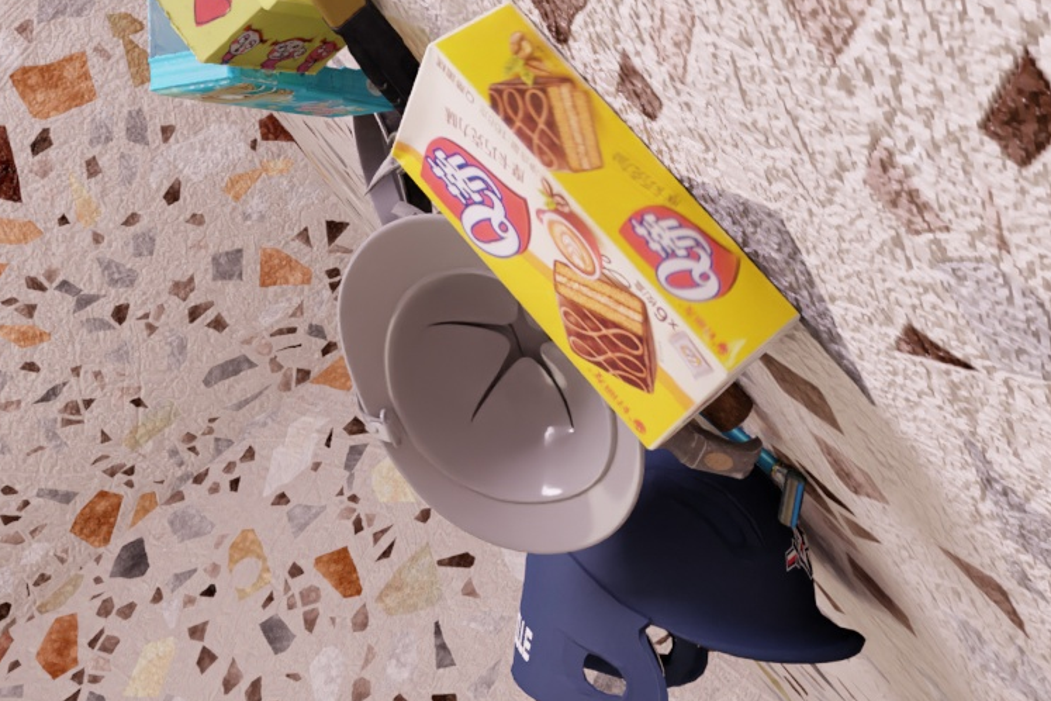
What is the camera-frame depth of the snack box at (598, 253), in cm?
69.8
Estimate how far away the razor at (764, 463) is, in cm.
96.2
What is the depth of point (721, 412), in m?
0.88
